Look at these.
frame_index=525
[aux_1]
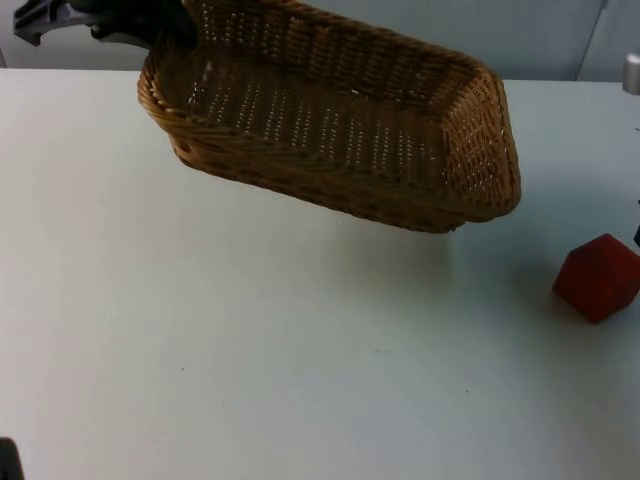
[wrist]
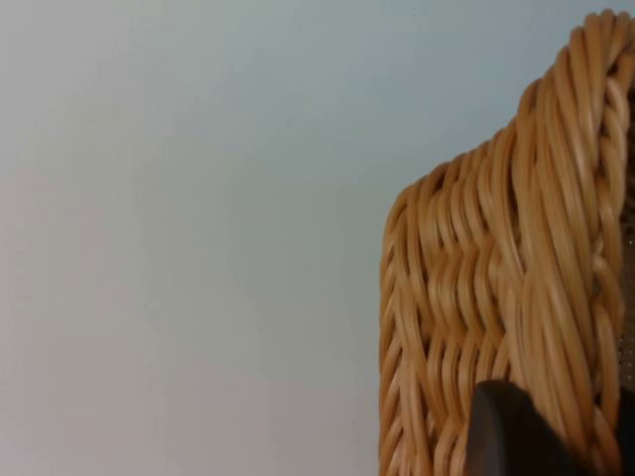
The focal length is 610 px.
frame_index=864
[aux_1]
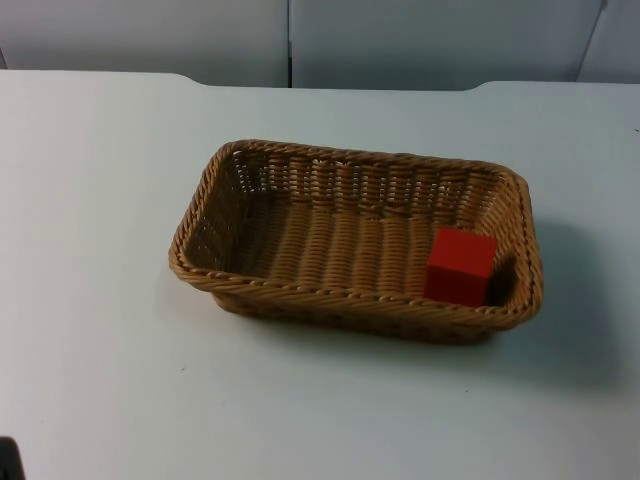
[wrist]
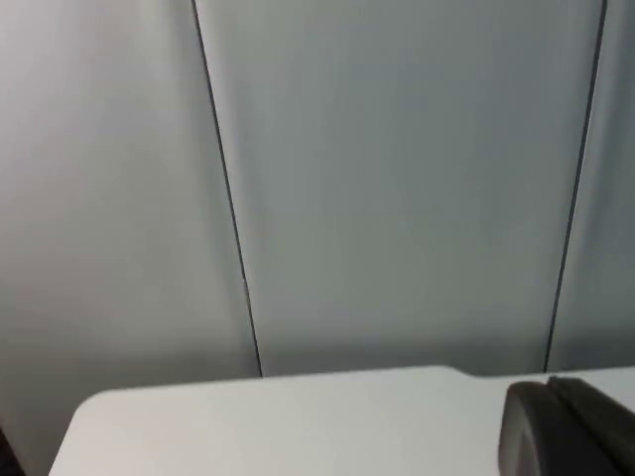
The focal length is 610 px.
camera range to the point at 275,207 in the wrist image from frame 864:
0.70 m.
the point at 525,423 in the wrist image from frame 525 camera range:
0.10 m.
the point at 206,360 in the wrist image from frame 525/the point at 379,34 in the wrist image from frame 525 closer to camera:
The point at 206,360 in the wrist image from frame 525.
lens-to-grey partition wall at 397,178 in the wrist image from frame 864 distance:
0.69 m.
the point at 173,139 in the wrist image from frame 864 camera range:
0.65 m.
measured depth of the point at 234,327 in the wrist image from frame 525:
0.30 m.
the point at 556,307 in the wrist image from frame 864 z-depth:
0.80 m.
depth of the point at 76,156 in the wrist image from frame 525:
0.28 m.
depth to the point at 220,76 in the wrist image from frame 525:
0.33 m.
